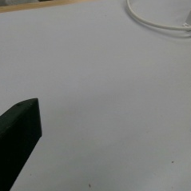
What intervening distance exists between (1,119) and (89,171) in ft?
0.338

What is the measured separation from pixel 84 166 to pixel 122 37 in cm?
22.7

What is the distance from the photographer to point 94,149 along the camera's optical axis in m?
0.165

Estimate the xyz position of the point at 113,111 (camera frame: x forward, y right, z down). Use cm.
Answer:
(19.6, 2.1, 1.8)

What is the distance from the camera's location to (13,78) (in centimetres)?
22.9

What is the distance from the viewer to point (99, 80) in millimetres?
230

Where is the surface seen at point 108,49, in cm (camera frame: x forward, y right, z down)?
(27.8, 2.1, -7.4)

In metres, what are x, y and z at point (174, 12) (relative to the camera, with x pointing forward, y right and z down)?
(0.380, 0.176, -0.185)

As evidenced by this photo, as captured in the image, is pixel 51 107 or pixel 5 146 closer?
pixel 5 146

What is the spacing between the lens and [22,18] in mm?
336

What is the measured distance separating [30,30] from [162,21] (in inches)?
10.17

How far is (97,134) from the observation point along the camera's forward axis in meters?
0.176

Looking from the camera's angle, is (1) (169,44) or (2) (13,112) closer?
(2) (13,112)

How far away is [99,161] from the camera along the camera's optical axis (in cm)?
15.8

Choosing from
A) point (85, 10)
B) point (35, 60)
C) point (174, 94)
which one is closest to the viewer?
point (174, 94)

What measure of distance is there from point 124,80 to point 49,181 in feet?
0.483

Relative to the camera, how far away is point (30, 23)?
1.065 feet

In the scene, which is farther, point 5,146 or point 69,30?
point 69,30

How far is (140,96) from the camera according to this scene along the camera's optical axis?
0.692ft

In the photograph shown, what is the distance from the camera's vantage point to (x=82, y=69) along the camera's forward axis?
24.4 centimetres

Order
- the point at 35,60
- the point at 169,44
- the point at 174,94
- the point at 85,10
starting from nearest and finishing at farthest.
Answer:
the point at 174,94, the point at 35,60, the point at 169,44, the point at 85,10

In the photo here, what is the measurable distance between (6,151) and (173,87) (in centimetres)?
21.0

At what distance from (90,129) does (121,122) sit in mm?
34
